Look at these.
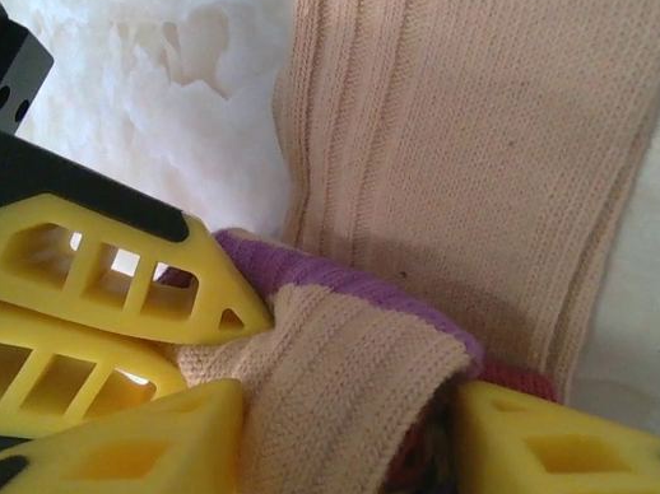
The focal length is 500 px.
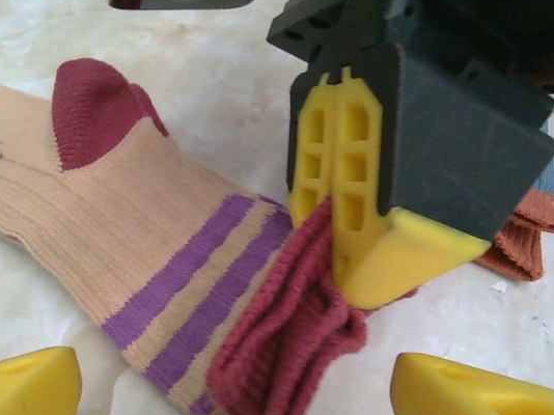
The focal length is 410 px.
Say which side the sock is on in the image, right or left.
left

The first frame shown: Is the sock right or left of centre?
right

